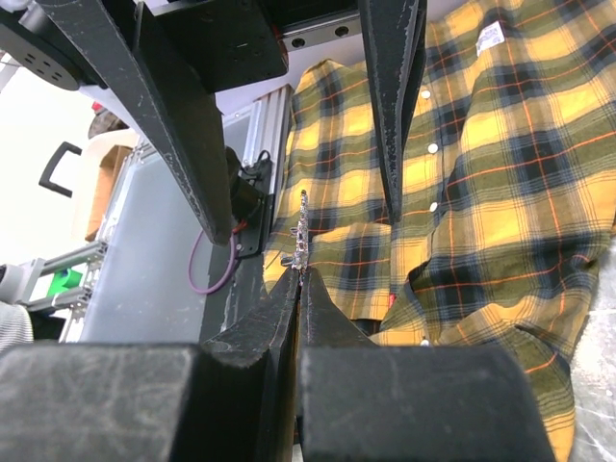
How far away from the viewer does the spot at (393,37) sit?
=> I'd say 4.4 inches.
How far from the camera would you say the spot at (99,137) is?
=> Estimated at 49.2 inches.
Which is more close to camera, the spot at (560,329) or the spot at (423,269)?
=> The spot at (560,329) is closer.
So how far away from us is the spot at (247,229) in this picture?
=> It's 25.7 inches away.
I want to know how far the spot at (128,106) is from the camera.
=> Close to 5.1 inches.
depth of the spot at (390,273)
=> Maybe 18.2 inches.
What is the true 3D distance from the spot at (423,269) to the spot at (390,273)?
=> Around 2.3 inches.
